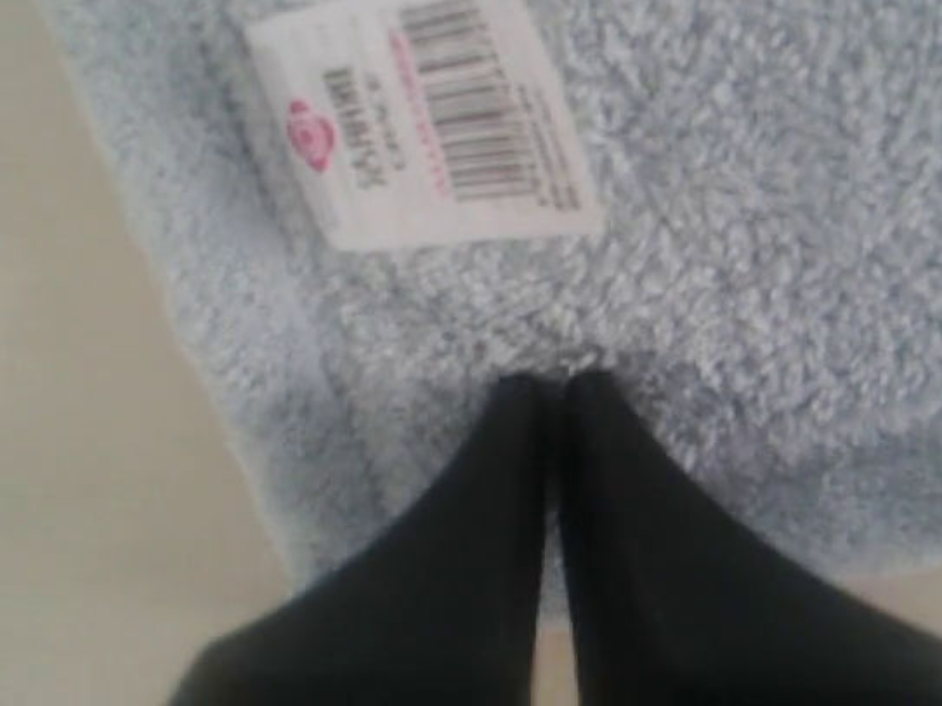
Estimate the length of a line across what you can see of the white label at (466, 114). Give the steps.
Real size ≈ 3.9 cm
Endpoints: (297, 168), (560, 85)
Size in pixels = sqrt((560 - 297)^2 + (168 - 85)^2) = 276 px
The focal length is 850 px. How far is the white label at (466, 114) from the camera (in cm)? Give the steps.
Depth = focal length * real size / size in pixels = 850 * 3.9 / 276 = 12.0 cm
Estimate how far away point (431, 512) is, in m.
0.079
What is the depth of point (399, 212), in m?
0.117
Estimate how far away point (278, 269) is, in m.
0.124
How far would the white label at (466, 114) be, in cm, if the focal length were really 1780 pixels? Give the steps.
Depth = focal length * real size / size in pixels = 1780 * 3.9 / 276 = 25.2 cm
